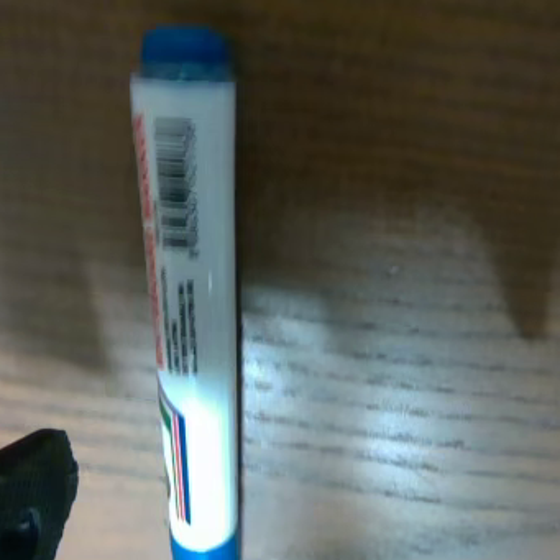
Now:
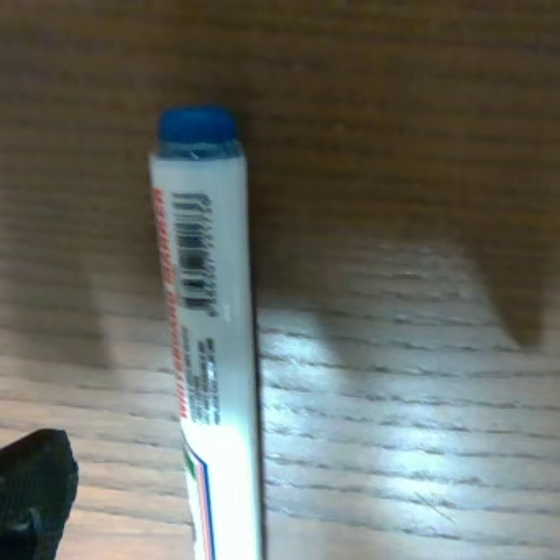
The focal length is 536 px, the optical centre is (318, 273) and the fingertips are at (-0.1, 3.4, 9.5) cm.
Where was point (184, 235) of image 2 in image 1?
[166, 165]
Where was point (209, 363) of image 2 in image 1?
[188, 308]
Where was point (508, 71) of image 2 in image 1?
[518, 9]
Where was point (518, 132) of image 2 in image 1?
[525, 76]
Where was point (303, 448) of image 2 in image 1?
[285, 406]
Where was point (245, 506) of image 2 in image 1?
[221, 463]
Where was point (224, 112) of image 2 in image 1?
[214, 34]
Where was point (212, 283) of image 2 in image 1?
[195, 217]
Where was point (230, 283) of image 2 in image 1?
[214, 231]
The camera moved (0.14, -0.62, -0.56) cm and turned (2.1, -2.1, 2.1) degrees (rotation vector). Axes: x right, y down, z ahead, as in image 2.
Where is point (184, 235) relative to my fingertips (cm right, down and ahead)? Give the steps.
In image 1: (166, 165)
Lens distortion: small
Without the rotation = (166, 165) rotated by (-2.1, 2.1, -2.1) degrees = (184, 191)
Parallax in y = 191 - 235 = -44 px
Pixels from centre = 191 - 273 = -82 px
Depth = (focal length * move down - pixels from centre * move ahead) / parallax = (536 * (-0.62) - (-82) * (-0.56)) / (-44) = (-332.32 - 45.92) / (-44) = -378.24 / (-44) = 8.6 cm
Right of the camera = (x - centre x) * depth / focal length = (184 - 318) * 8.6 / 536 = -2.1 cm
Down from the camera = (y - centre y) * depth / focal length = (235 - 273) * 8.6 / 536 = -0.6 cm
Offset = (right, down, depth) - fingertips = (-2.1, -0.6, 8.6) - (-0.1, 3.4, 9.5) = (-2.0, -4.0, -0.9) cm
Between the fingers? no
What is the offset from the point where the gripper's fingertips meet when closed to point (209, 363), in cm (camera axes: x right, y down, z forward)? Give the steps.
In image 1: (188, 308)
Lens distortion: small
Without the rotation = (188, 308) rotated by (-2.1, 2.1, -2.1) degrees = (210, 332)
Parallax in y = 332 - 363 = -31 px
Pixels from centre = 332 - 273 = 59 px
Depth = (focal length * move down - pixels from centre * move ahead) / parallax = (536 * (-0.62) - 59 * (-0.56)) / (-31) = (-332.32 - (-33.04)) / (-31) = -299.28 / (-31) = 9.7 cm
Right of the camera = (x - centre x) * depth / focal length = (209 - 318) * 9.7 / 536 = -2.0 cm
Down from the camera = (y - centre y) * depth / focal length = (363 - 273) * 9.7 / 536 = 1.6 cm
Offset = (right, down, depth) - fingertips = (-2.0, 1.6, 9.7) - (-0.1, 3.4, 9.5) = (-1.9, -1.8, 0.2) cm
Between the fingers? maybe
